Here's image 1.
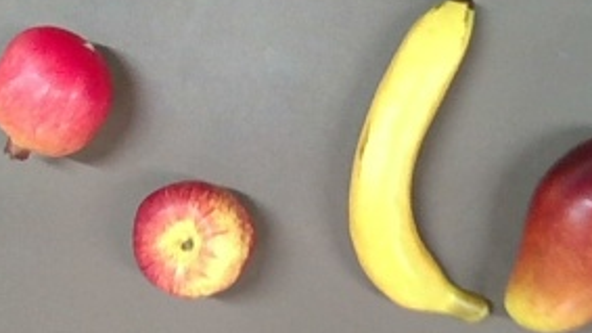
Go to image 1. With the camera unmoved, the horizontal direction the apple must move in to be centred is right.
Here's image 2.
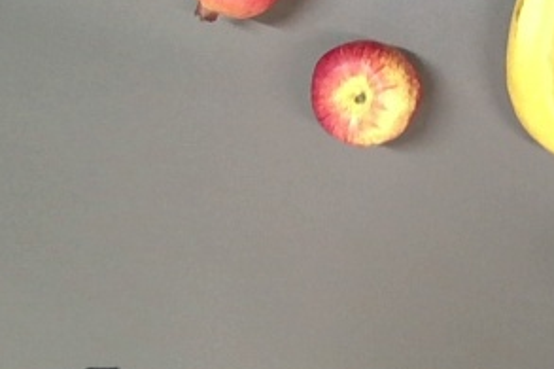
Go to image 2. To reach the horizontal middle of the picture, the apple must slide left.
